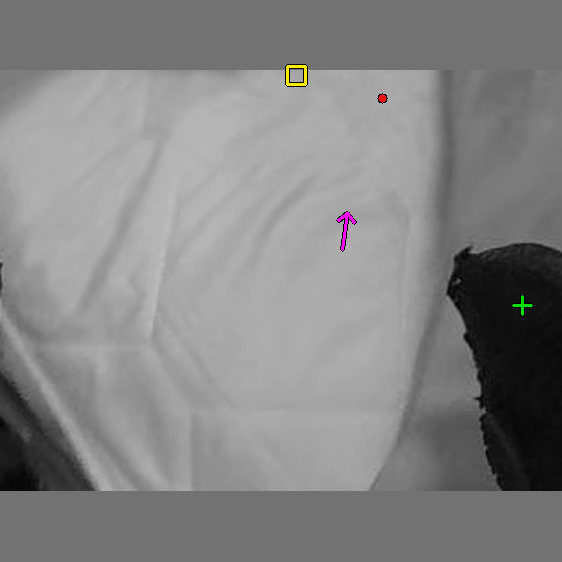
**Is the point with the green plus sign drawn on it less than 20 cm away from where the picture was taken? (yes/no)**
Yes.

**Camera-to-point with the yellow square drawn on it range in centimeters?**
33

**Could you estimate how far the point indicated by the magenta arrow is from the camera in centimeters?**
29

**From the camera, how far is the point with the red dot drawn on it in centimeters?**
32

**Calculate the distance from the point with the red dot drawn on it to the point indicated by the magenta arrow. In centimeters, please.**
7

